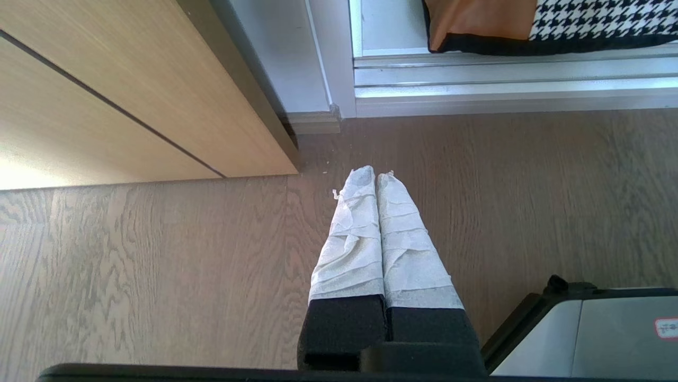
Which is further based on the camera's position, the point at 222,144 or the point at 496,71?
the point at 496,71

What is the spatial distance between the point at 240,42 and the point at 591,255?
71.6cm

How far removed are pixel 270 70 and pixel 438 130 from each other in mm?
374

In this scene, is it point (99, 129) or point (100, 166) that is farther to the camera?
point (100, 166)

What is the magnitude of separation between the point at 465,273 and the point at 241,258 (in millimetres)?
440

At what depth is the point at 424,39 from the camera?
68.7 centimetres

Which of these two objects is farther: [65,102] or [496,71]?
[496,71]

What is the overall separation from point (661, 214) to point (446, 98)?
468 millimetres

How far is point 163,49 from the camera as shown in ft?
0.997

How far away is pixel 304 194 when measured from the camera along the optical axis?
714 millimetres

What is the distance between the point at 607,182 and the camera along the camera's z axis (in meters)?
0.678

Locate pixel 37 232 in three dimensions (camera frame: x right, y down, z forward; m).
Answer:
(-0.646, 0.075, 0.733)

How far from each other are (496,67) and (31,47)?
2.265 ft

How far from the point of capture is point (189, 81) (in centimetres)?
35.4

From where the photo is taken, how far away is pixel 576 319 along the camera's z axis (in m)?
0.397

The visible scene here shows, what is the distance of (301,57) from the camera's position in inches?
19.94

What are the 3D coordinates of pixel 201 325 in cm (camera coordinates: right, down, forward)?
(-26.9, 25.0, 67.0)

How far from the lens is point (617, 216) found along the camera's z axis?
0.664 m

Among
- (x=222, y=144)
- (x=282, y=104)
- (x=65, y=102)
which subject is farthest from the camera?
(x=282, y=104)

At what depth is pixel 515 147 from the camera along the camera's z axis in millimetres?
707

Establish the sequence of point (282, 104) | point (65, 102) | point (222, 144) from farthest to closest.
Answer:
point (282, 104) > point (222, 144) > point (65, 102)

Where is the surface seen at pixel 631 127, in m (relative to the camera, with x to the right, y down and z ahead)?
(0.598, -0.142, 0.699)

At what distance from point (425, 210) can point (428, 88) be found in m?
0.238
